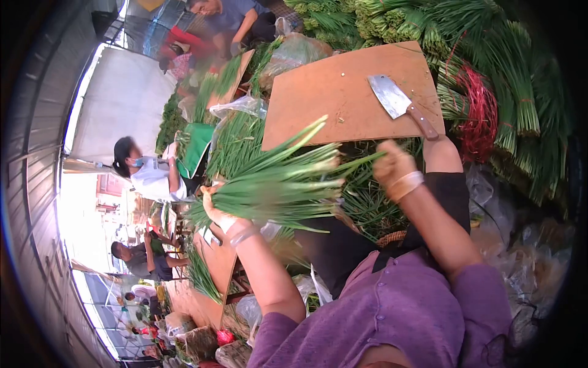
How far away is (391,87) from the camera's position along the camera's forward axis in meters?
0.474

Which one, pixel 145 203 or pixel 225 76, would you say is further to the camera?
pixel 145 203

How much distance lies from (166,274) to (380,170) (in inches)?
86.96

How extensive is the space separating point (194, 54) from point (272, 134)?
7.585 ft

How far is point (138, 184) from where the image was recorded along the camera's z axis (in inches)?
35.43

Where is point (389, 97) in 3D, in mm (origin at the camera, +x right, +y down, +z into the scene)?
(284, -241, 472)

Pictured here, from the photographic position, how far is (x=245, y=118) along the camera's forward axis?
101.1 centimetres

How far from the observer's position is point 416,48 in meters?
0.430

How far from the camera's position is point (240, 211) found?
14.23 inches

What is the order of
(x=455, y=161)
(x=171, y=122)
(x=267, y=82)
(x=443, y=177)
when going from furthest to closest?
(x=171, y=122) > (x=267, y=82) > (x=443, y=177) > (x=455, y=161)

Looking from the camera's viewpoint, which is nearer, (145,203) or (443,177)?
(443,177)

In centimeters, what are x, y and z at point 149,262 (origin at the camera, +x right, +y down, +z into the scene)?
(-144.2, 83.6, 131.9)

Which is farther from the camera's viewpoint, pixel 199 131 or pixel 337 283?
pixel 199 131

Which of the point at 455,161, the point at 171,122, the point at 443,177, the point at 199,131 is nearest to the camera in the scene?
the point at 455,161

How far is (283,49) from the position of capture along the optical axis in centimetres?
98.6

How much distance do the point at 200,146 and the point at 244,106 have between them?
0.491 meters

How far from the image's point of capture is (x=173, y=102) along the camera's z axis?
96.29 inches

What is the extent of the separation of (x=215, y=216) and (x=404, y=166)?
0.391m

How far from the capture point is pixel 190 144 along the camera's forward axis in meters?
1.180

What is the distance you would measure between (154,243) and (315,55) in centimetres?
221.9

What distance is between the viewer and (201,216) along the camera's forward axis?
41.5 cm

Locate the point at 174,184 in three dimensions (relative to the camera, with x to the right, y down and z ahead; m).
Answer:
(-0.783, 0.035, 1.059)

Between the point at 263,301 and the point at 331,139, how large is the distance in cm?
48.9
